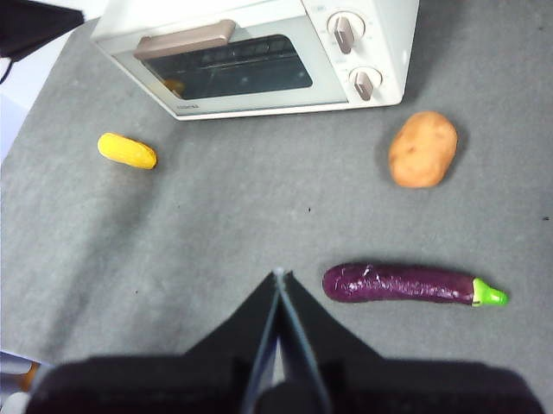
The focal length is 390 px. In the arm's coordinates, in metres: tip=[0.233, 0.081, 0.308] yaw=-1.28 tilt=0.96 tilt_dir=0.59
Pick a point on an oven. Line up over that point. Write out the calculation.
Oven: at (259, 51)
Spot straight below the gripper: (404, 380)
Offset right in the image ≈ -0.090 m
Offset up in the image ≈ 0.332 m
Image right, in the arm's axes = (cos(yaw), sin(yaw)) = (cos(-1.28), sin(-1.28)) = (0.287, -0.958)
Image up, in the arm's axes = (-sin(yaw), cos(yaw)) = (0.958, 0.287)
Move = offset right × image right + offset up × image up = -0.090 × (0.287, -0.958) + 0.332 × (0.958, 0.287) = (0.292, 0.182) m
New position = tip + move = (0.233, 0.081) + (0.292, 0.182) = (0.525, 0.263) m
Length of the move = √(0.292² + 0.182²) = 0.344 m
Lined up before moving (within 0.02 m)? 0.344 ≥ 0.02, so no
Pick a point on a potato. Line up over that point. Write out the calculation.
Potato: at (422, 149)
Spot straight below the gripper: (404, 380)
Offset right in the image ≈ 0.059 m
Offset up in the image ≈ 0.211 m
Image right, in the arm's axes = (cos(yaw), sin(yaw)) = (cos(-1.28), sin(-1.28)) = (0.287, -0.958)
Image up, in the arm's axes = (-sin(yaw), cos(yaw)) = (0.958, 0.287)
Move = offset right × image right + offset up × image up = 0.059 × (0.287, -0.958) + 0.211 × (0.958, 0.287) = (0.219, 0.004) m
New position = tip + move = (0.233, 0.081) + (0.219, 0.004) = (0.452, 0.085) m
Length of the move = √(0.219² + 0.004²) = 0.219 m
Lined up before moving (within 0.02 m)? 0.219 ≥ 0.02, so no
